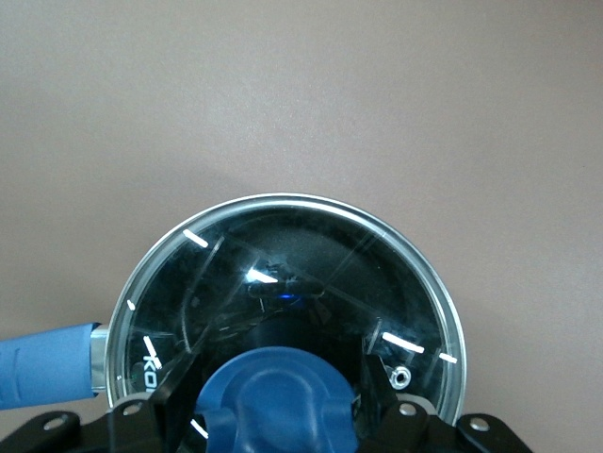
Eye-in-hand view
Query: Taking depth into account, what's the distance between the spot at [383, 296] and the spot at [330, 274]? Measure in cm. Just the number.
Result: 2.8
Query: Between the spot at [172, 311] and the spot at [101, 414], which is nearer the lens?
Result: spot at [172, 311]
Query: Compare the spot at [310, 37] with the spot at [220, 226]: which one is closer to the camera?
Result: spot at [220, 226]
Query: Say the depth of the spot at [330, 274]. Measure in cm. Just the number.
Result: 17.4
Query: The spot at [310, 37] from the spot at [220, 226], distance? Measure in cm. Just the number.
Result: 15.7
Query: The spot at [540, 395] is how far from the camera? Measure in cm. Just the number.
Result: 26.3
